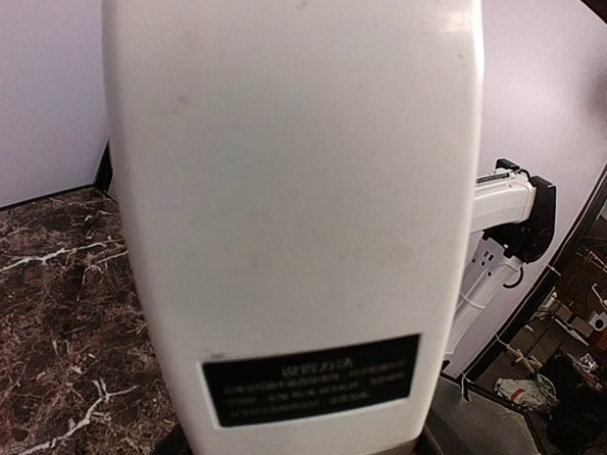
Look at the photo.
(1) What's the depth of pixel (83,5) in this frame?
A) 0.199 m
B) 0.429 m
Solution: B
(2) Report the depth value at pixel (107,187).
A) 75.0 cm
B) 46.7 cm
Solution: A
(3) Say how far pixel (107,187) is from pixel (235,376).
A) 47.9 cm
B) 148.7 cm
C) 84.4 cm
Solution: C
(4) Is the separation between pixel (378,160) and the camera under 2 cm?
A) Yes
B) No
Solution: B
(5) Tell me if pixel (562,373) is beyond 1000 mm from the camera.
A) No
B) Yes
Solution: B
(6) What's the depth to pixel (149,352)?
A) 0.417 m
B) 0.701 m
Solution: A
